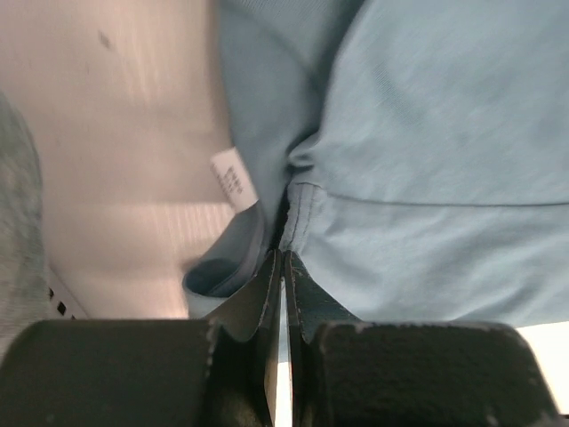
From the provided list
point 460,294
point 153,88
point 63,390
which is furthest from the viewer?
point 460,294

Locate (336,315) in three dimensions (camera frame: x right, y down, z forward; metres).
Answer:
(0.011, 0.022, 0.080)

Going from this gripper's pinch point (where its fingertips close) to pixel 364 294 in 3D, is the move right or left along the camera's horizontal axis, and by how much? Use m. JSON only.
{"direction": "right", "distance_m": 0.045}

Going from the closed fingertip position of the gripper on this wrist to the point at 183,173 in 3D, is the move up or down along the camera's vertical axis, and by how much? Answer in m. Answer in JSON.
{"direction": "up", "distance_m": 0.038}

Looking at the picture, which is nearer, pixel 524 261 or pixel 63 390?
pixel 63 390

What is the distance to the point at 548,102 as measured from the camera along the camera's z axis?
0.153m

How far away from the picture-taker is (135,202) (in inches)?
6.70

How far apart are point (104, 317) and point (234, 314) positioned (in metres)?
0.158

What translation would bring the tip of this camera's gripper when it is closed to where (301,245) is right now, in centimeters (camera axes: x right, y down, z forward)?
(0.9, -0.5, 1.6)

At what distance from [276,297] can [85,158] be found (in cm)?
12.0

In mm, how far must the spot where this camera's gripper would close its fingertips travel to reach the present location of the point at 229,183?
43

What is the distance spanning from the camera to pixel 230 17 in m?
0.129

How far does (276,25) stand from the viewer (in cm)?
13.1

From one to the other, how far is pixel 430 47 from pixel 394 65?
0.051 ft

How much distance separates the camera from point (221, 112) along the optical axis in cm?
15.3

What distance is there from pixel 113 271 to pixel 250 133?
110 mm

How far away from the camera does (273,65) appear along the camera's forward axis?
13.9 centimetres

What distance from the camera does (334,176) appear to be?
0.530 ft

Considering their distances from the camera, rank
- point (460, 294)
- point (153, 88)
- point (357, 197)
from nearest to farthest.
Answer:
point (153, 88) < point (357, 197) < point (460, 294)

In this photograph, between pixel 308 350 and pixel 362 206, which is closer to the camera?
pixel 308 350

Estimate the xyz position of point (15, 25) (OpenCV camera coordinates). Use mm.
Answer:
(-104, -74, 133)

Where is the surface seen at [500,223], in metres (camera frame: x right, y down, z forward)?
(0.112, 0.002, 0.181)

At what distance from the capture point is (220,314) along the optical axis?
8.1cm

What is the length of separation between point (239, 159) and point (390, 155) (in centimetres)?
6.9

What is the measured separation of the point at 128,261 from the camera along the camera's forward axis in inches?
7.33

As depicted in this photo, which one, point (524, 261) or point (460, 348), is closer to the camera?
point (460, 348)

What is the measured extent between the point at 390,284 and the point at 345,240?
4.3 cm
